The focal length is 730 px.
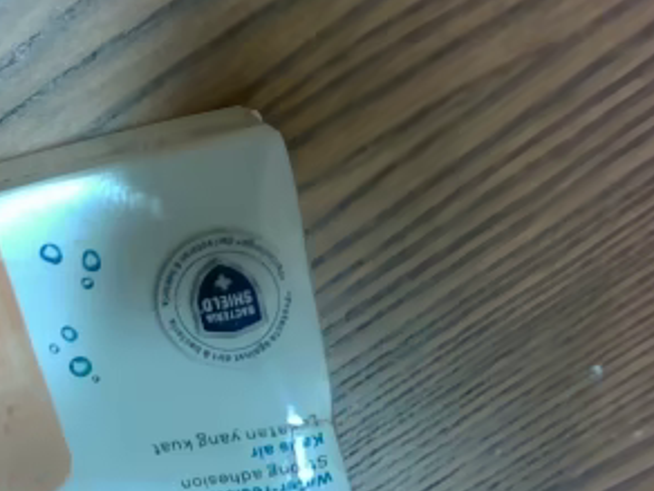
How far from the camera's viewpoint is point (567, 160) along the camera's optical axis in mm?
165

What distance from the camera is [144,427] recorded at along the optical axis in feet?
0.39

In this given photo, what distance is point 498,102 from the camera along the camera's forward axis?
0.16 meters

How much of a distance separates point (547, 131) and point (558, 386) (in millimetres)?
59

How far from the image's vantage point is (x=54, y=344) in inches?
4.41

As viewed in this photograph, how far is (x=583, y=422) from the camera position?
7.25 inches

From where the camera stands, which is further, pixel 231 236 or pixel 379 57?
pixel 379 57

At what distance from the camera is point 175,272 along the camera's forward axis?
0.367 feet

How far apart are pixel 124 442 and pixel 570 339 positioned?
10.6 centimetres

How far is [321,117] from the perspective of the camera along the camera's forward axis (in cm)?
15.0

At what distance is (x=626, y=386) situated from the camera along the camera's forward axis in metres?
0.18

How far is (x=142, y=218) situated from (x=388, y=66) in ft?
0.21

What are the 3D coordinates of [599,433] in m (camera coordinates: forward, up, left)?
(0.186, -0.045, -0.063)

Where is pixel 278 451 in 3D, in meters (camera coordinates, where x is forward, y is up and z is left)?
(0.122, -0.035, 0.008)

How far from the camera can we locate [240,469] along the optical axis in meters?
0.12

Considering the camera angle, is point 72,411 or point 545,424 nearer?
point 72,411

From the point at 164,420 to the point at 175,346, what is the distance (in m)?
0.01

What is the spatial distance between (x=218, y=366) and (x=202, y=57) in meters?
0.06

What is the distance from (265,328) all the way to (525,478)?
99mm

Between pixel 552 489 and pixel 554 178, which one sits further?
pixel 552 489

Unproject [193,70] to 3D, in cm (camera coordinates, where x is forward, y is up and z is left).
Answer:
(14.1, 3.4, 2.6)

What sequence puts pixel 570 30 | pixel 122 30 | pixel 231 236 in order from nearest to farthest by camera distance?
pixel 231 236 → pixel 122 30 → pixel 570 30

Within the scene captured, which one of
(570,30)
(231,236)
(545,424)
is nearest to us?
(231,236)
